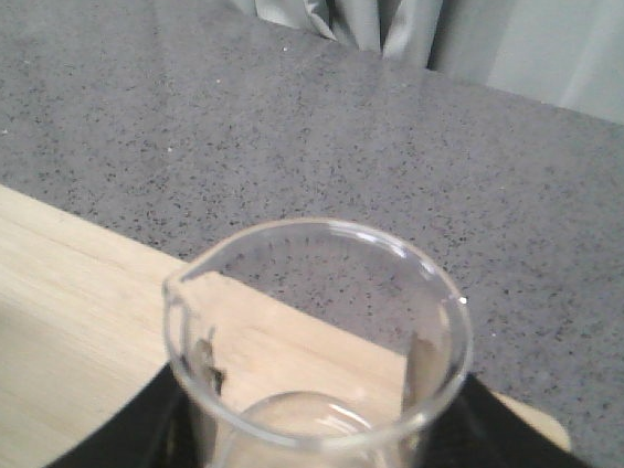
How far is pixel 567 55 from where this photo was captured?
427 mm

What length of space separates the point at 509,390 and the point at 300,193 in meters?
0.15

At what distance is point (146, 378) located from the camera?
0.605ft

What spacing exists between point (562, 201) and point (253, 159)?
189mm

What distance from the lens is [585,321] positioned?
0.25 meters

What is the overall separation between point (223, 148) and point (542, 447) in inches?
11.02

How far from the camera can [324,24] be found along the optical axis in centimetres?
48.1

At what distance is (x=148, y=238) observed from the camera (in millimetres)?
261

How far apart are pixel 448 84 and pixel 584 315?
0.25m

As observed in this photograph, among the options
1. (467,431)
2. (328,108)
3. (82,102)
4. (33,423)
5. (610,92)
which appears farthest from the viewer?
(610,92)

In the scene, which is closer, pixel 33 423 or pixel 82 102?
pixel 33 423

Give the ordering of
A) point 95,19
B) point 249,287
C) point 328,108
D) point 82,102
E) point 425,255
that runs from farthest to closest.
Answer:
point 95,19
point 328,108
point 82,102
point 425,255
point 249,287

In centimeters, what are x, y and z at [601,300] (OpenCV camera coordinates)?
(14.1, 3.3, 26.5)

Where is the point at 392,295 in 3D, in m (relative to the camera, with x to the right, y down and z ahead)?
(0.017, 0.013, 0.115)

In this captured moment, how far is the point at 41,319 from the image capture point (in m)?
0.20

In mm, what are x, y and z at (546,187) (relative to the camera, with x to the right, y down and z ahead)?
(147, -29, 339)

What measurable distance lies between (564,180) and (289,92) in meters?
0.20

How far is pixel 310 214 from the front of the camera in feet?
0.95

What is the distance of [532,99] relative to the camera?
440 mm

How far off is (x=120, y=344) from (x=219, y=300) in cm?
10.1

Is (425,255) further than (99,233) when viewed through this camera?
Yes

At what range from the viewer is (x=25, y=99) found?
0.34 m

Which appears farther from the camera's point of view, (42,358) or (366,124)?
(366,124)
